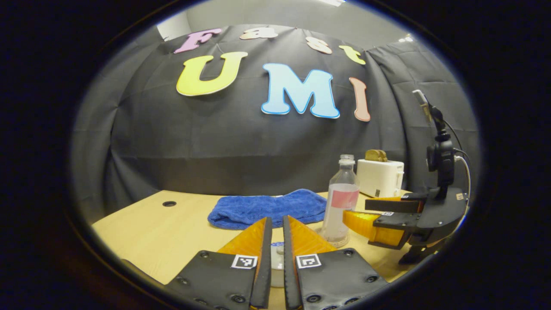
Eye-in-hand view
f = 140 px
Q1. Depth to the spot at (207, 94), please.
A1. Approximately 51.0 cm

